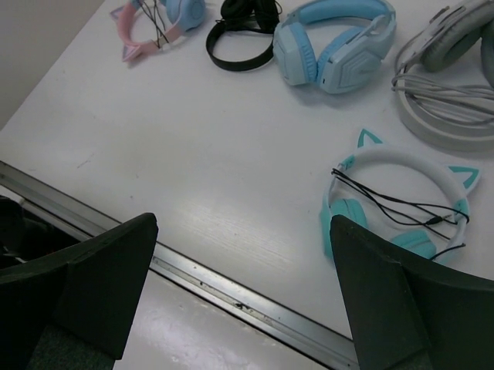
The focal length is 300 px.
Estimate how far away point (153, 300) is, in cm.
44.2
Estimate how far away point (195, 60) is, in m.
0.62
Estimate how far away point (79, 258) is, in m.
0.09
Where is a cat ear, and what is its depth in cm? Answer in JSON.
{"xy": [467, 175], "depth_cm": 40.1}
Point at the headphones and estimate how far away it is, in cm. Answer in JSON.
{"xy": [350, 59], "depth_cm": 44.5}
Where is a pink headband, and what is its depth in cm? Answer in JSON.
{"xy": [124, 15], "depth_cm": 69.6}
